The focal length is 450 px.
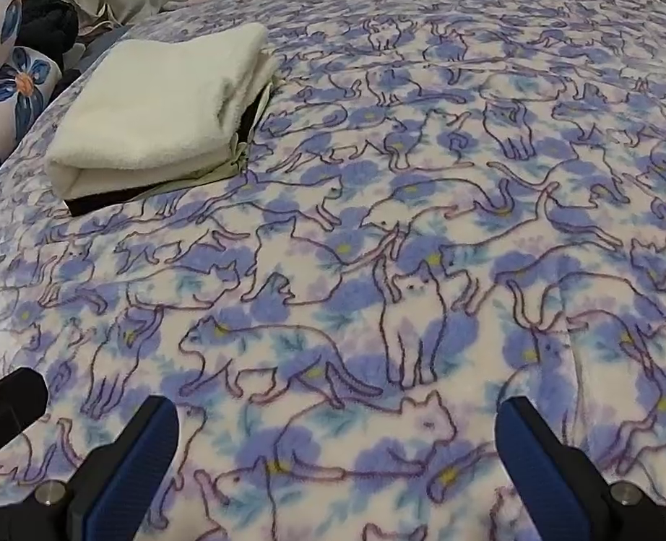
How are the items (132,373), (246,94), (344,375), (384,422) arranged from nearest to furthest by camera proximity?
(384,422) < (344,375) < (132,373) < (246,94)

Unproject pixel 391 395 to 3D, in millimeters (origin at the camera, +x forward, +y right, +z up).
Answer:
(273, 37, -80)

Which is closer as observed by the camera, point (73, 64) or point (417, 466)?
point (417, 466)

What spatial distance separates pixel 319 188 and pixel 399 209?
8.9 cm

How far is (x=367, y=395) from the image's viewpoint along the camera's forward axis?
10.88 inches

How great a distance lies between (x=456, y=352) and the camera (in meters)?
0.29

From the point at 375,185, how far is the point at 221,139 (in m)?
0.18

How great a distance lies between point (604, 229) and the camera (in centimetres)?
33.5

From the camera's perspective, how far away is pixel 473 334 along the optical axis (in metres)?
0.29

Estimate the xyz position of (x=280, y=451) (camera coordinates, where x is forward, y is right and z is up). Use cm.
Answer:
(25.9, -3.3, -11.3)

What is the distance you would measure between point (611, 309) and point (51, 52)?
4.521 feet

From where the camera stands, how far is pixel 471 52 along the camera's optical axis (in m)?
0.58

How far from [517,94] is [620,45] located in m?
0.29

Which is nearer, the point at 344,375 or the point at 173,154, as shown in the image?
the point at 344,375

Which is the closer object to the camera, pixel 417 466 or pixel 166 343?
pixel 417 466

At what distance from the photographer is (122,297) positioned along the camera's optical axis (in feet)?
1.27

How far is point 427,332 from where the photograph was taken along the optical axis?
30.4 centimetres

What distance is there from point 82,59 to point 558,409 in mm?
1503

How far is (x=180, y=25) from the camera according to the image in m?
0.99

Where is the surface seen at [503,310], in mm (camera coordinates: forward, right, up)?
(301, 122, -29)

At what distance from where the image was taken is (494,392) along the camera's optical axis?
10.09 inches

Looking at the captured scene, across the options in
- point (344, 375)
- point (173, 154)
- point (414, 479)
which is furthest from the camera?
point (173, 154)

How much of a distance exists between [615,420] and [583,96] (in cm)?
42.0
